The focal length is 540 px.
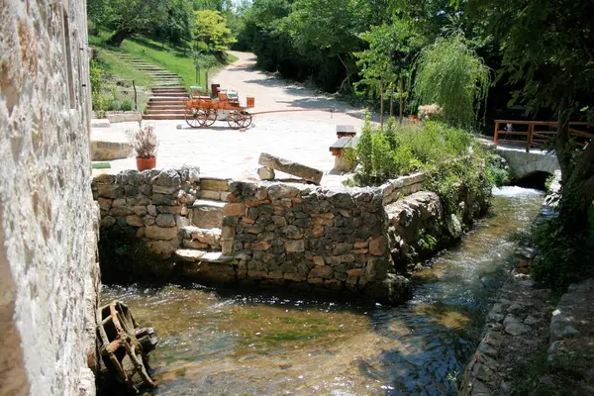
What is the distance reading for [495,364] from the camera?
4355 mm

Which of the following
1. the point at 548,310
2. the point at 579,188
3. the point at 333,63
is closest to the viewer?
the point at 548,310

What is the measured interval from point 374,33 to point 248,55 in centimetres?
3132

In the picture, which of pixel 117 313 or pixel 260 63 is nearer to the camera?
pixel 117 313

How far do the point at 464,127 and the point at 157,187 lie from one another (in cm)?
888

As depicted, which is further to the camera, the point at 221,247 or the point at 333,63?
the point at 333,63

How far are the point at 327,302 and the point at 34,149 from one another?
235 inches

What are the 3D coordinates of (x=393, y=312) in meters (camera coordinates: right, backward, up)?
(1.28, -7.20, -1.52)

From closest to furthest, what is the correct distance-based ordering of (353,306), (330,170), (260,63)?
1. (353,306)
2. (330,170)
3. (260,63)

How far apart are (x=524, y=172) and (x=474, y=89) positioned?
358 cm

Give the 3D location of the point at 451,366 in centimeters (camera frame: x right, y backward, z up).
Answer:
(164, -574, -178)

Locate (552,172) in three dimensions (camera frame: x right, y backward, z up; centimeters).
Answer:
(702, -1490, 69)

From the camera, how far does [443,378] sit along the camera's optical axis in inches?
218

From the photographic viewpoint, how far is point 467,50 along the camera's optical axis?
13.6 meters

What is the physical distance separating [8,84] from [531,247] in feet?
22.6

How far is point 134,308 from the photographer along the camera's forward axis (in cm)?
714

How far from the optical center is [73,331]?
2.88 metres

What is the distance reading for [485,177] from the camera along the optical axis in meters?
12.6

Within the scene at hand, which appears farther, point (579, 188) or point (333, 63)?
point (333, 63)

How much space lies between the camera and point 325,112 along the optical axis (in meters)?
21.7

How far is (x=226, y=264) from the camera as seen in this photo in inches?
313

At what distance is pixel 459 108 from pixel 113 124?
9.76 m

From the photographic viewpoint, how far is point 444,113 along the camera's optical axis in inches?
533
